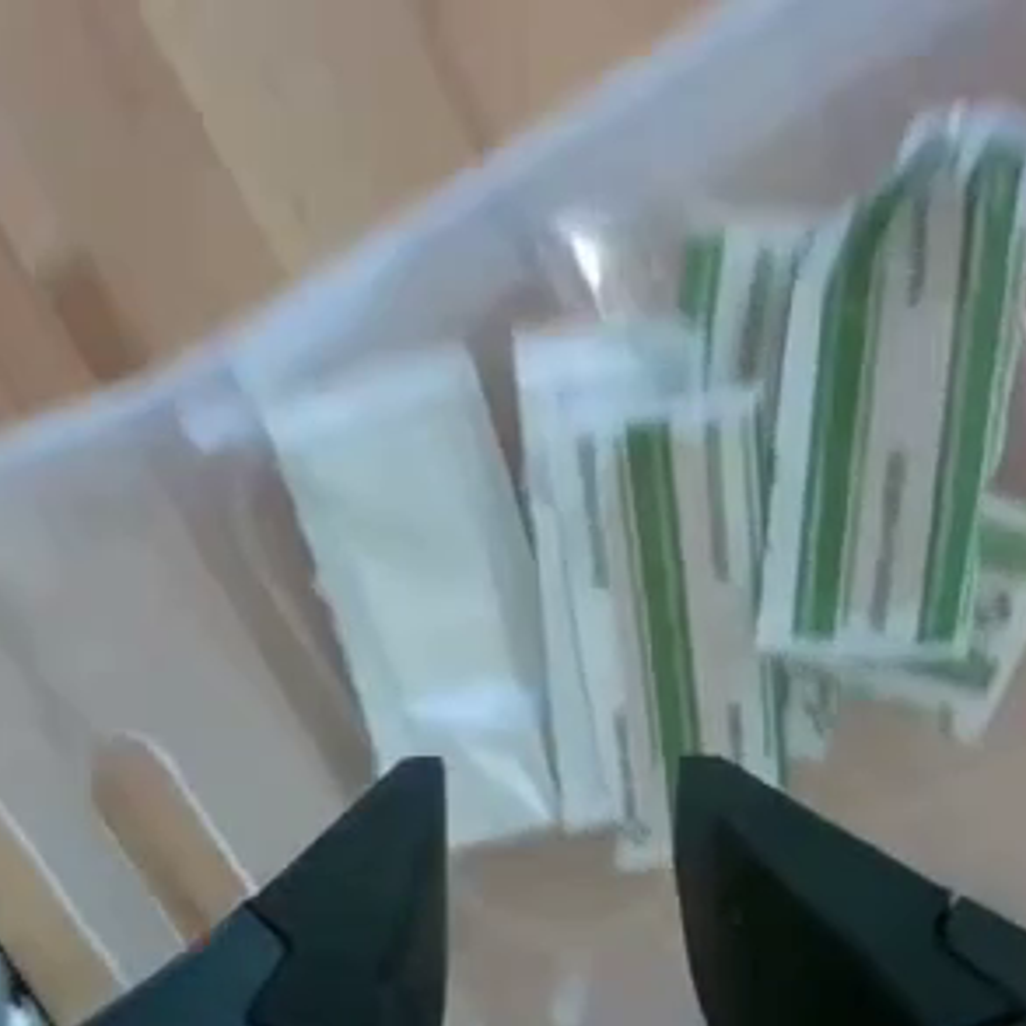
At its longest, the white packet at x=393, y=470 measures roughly 8.9cm.
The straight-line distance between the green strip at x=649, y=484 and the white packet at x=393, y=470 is 4.6cm.
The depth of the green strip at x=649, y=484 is 18.4cm.
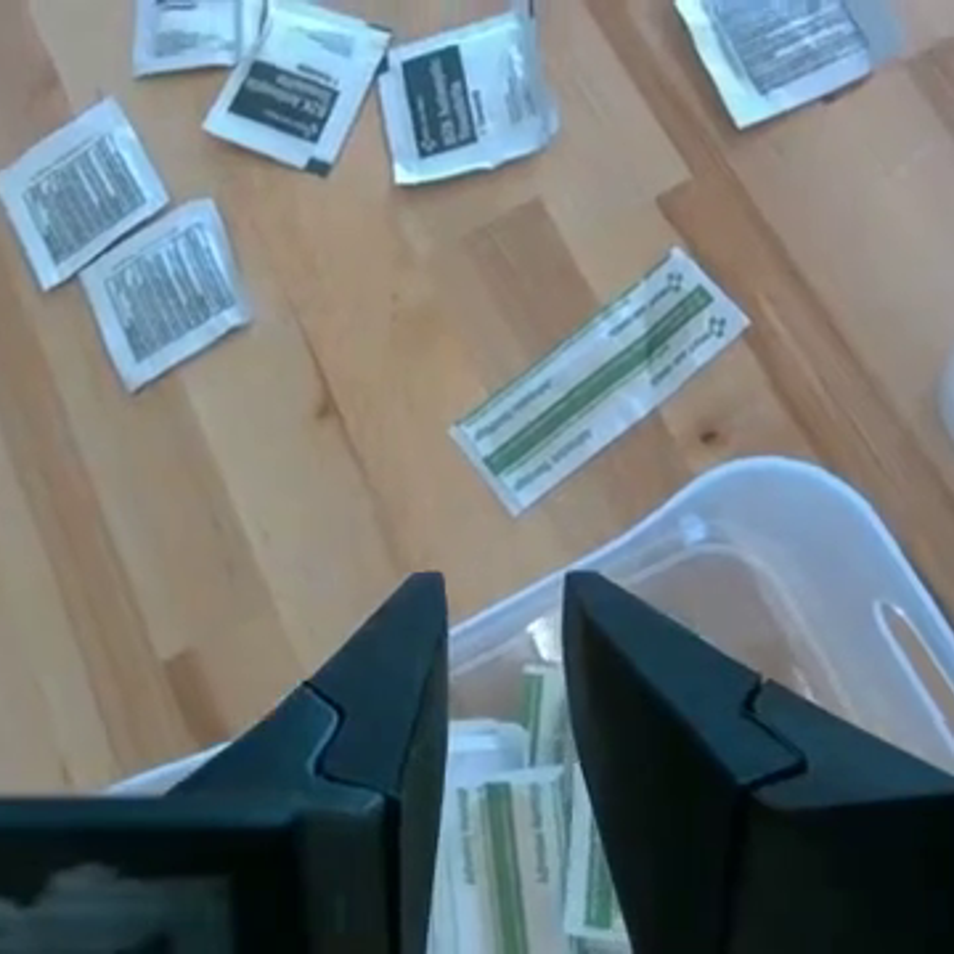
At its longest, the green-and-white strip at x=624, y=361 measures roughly 8.9cm.
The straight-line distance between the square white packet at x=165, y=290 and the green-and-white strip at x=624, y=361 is 15.8cm.
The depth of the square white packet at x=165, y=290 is 29.8cm.
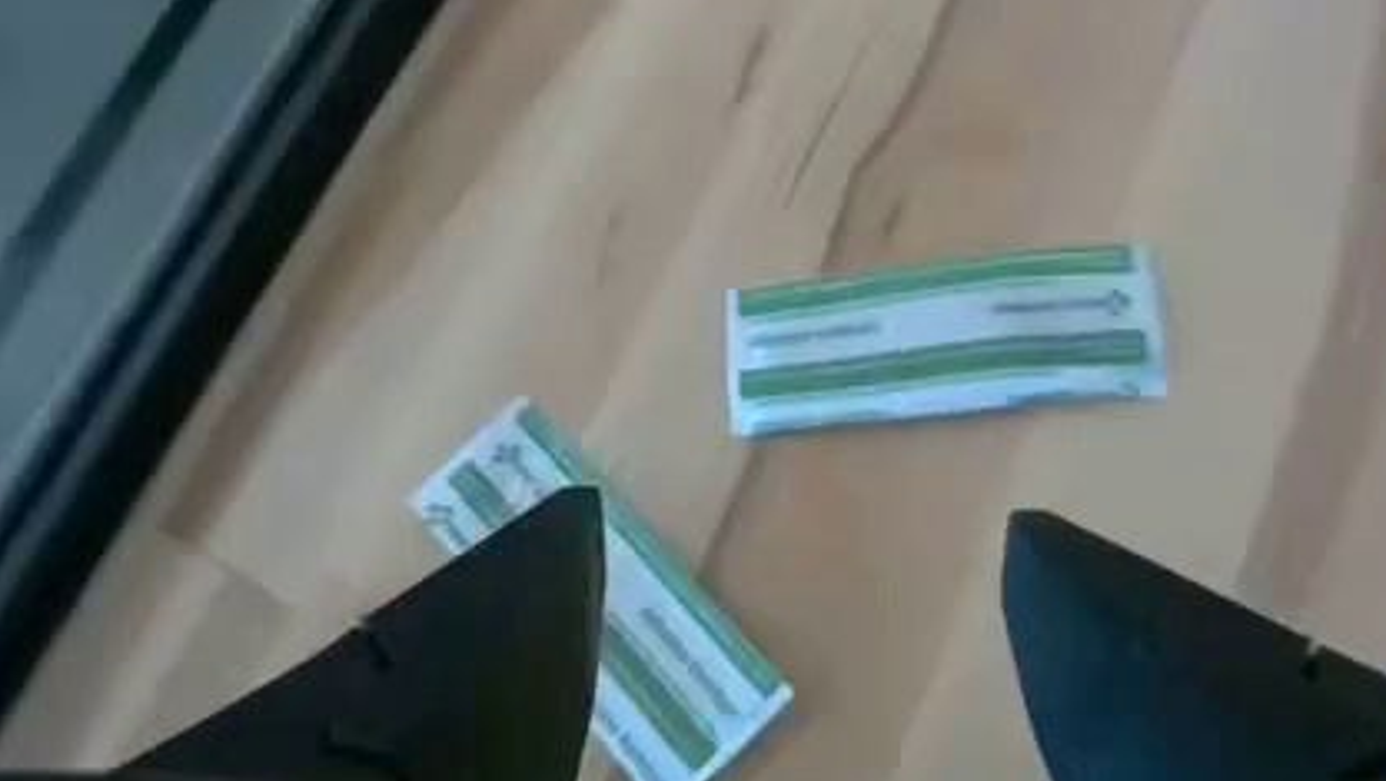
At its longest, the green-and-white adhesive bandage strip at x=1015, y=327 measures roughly 8.9cm.
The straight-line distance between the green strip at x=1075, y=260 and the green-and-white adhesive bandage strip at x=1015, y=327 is 2.0cm.
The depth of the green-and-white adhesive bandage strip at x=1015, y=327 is 22.3cm.
